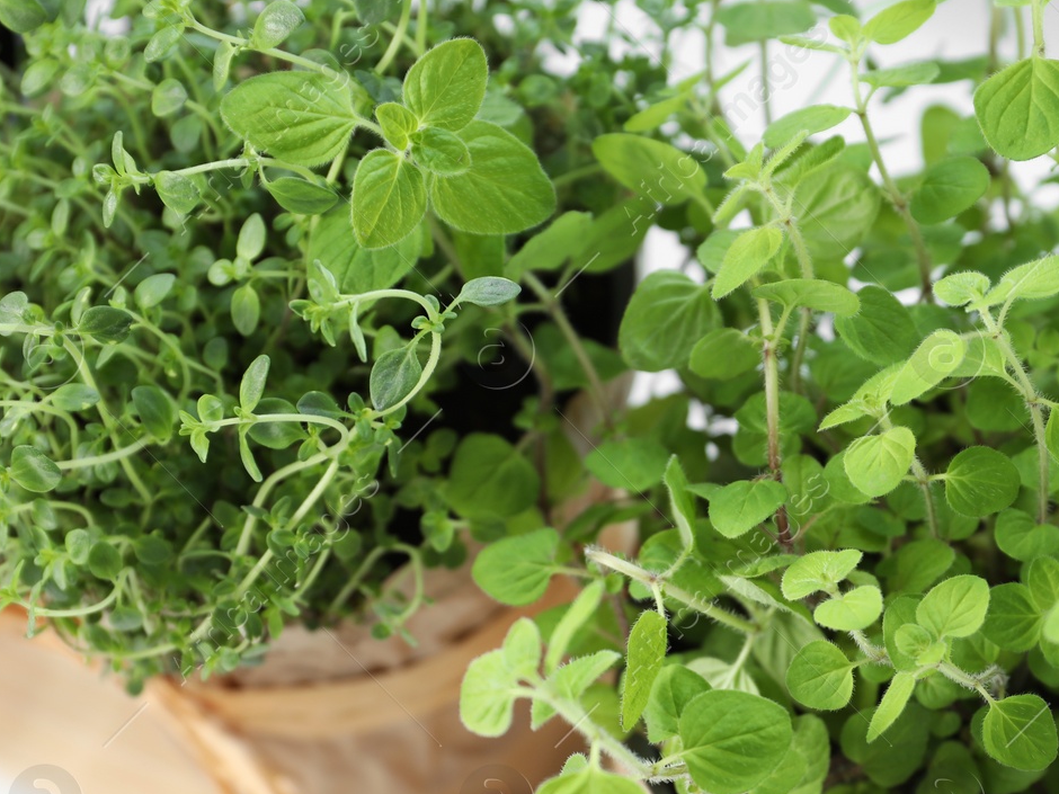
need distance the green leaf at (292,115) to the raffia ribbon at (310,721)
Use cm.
about 17.8 cm
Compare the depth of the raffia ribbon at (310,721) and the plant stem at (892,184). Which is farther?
the raffia ribbon
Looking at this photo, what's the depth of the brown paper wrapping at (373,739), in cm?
about 47.9 cm
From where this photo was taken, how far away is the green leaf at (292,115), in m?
about 0.330 m
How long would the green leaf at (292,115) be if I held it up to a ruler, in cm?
about 2.3 cm
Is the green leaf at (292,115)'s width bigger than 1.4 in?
no
